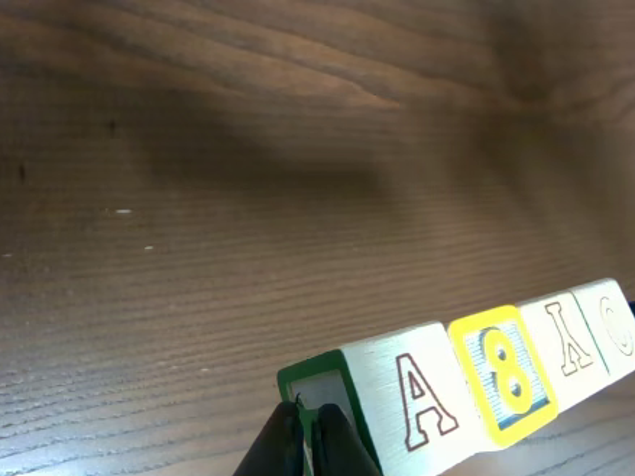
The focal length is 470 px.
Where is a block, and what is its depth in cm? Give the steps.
Position in the image: (606, 313)
Edge pixels: (593, 283), (633, 370)
Size in the image = √((633 − 593)² + (370 − 283)²) = 96 px
Physical size ≈ 2.8 cm
Depth = focal length × physical size / size in the image = 470 × 2.8 / 96 = 13.7 cm
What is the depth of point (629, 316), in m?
0.150
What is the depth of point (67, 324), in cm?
18.0
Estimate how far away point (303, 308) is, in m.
0.235
